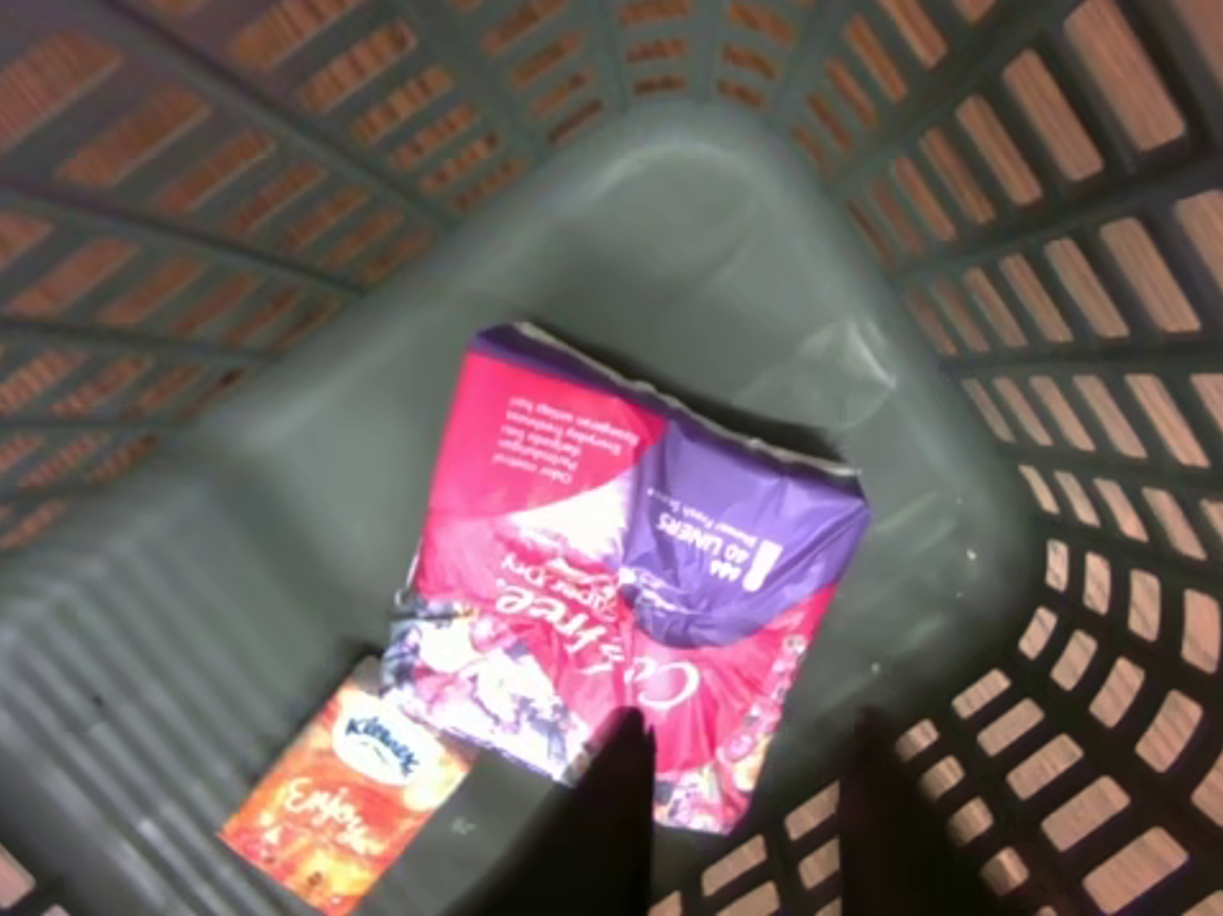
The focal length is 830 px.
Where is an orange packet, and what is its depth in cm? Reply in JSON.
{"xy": [364, 776], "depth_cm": 28.7}
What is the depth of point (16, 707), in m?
0.292
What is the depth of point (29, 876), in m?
0.278
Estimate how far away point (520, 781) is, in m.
0.313
